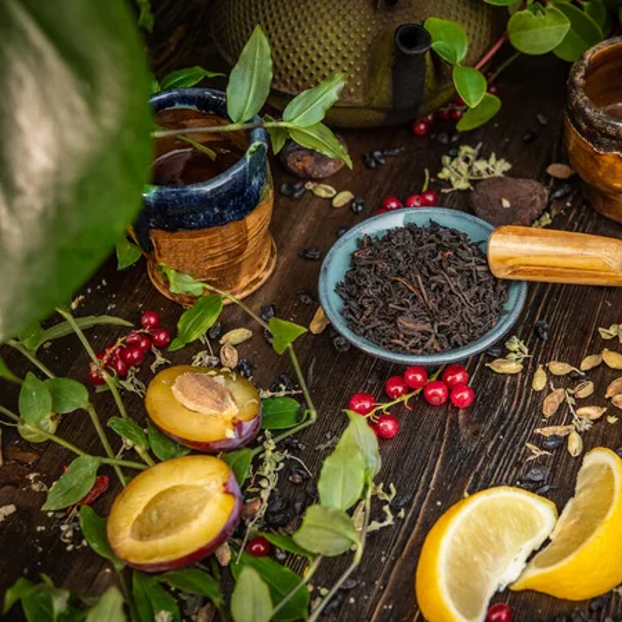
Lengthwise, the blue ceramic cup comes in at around 3.1 inches.
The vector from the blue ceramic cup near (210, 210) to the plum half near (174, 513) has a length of 4.7 inches.
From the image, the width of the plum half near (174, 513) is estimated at 1.4 inches.
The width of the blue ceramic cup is 2.1 inches.
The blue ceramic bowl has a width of 3.3 inches.
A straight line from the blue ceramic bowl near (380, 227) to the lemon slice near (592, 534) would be 6.8 inches long.
